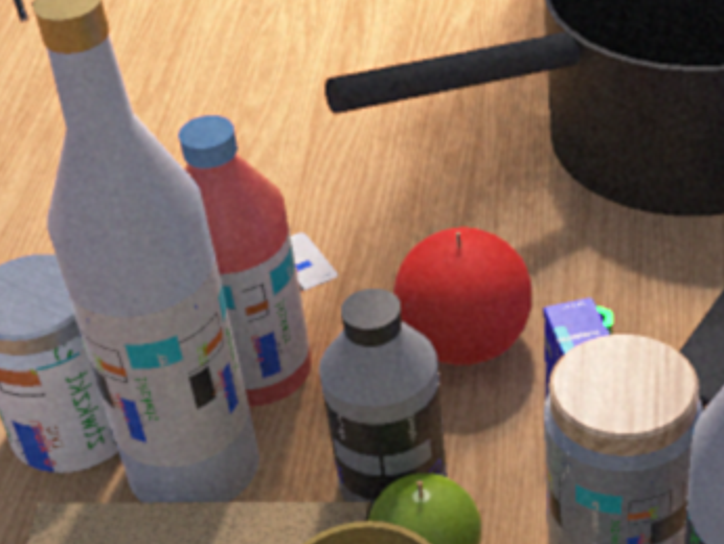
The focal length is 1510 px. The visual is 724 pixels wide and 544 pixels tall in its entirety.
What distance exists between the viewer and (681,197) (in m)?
0.979

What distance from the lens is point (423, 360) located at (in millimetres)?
772

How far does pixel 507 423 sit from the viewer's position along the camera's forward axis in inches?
34.04

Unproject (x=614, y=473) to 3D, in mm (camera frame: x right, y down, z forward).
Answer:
(115, 92, 680)

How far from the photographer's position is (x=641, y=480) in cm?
68.1

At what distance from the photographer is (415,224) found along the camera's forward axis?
101.1 cm

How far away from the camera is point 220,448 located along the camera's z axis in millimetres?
815

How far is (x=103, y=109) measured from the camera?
2.269 ft

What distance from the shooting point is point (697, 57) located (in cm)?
112.0

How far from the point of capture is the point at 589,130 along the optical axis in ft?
3.237
